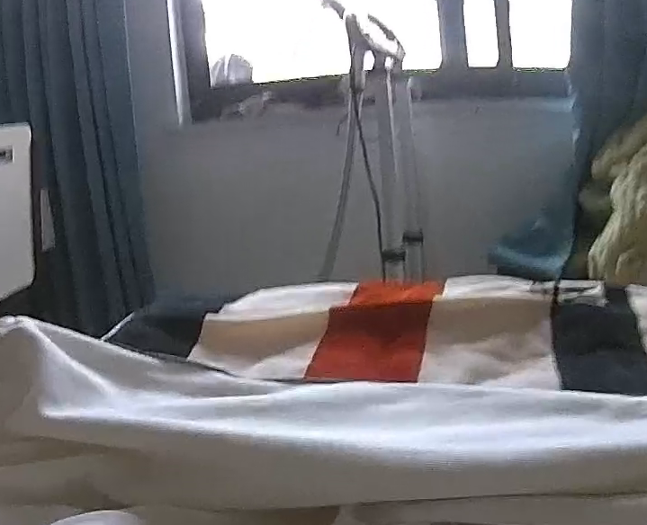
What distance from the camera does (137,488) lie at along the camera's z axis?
0.34 m

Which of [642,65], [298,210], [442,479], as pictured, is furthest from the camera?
[298,210]

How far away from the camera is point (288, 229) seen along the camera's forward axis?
6.246 ft

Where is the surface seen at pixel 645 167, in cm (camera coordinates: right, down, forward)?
(74.4, -25.1, 144.5)

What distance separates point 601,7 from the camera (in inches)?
62.06

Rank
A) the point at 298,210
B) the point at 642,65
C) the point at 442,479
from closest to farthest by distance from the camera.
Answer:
the point at 442,479 < the point at 642,65 < the point at 298,210

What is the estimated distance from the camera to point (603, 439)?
13.54 inches

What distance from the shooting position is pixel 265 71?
2032mm

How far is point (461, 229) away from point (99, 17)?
1232 mm

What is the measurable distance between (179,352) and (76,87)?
1526 millimetres

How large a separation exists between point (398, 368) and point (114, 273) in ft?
5.07

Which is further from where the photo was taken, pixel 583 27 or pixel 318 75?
pixel 318 75

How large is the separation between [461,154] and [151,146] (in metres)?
0.90

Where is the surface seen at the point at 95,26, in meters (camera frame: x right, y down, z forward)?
(-0.672, -0.738, 1.870)

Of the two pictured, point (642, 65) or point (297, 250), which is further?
point (297, 250)

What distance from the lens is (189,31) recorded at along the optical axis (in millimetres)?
2010

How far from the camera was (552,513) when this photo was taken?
0.32 metres

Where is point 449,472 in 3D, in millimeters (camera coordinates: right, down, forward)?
(65, 107, 330)

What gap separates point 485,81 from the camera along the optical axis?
6.194ft

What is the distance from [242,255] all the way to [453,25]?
0.93 metres

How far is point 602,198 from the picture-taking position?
154.2 centimetres

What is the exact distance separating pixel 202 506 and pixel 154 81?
1806mm

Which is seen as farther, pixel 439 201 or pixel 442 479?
pixel 439 201
